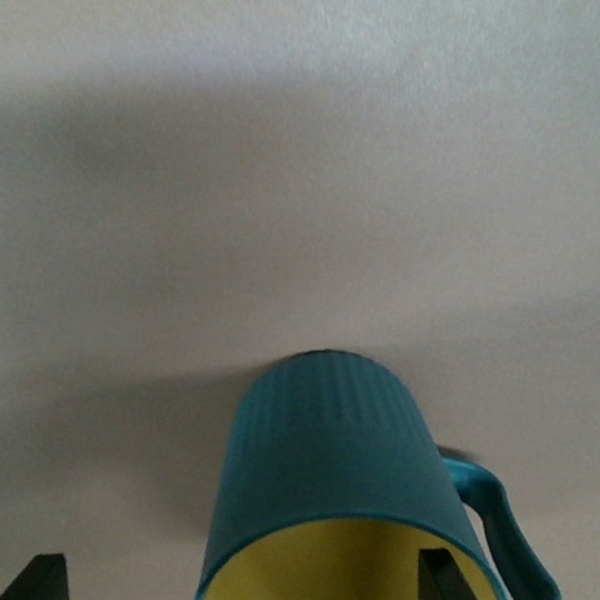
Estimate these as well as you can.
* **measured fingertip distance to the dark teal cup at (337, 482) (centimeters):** 3.6
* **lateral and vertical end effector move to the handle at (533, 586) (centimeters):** 9.0 right, 2.1 down
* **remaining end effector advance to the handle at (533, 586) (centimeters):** 2.2
